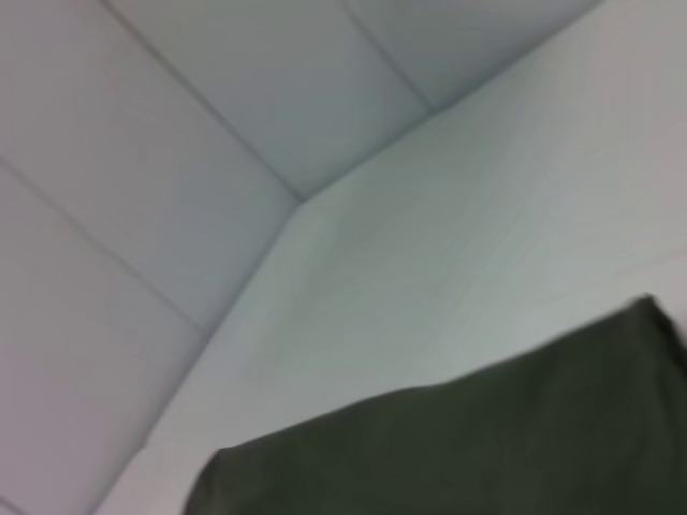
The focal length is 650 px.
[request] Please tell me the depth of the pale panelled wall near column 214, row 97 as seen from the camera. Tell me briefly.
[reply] Close to 122.8 centimetres.
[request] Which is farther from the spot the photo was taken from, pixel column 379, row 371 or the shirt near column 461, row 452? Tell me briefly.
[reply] Pixel column 379, row 371, by depth.
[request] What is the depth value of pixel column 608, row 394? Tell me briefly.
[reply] The camera is 37.0 centimetres from pixel column 608, row 394.
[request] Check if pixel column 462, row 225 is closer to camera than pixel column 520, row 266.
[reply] No.
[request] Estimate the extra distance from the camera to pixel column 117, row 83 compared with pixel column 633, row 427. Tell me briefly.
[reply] Estimated 80.8 centimetres.
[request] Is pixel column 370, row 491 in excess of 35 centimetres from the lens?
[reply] Yes.
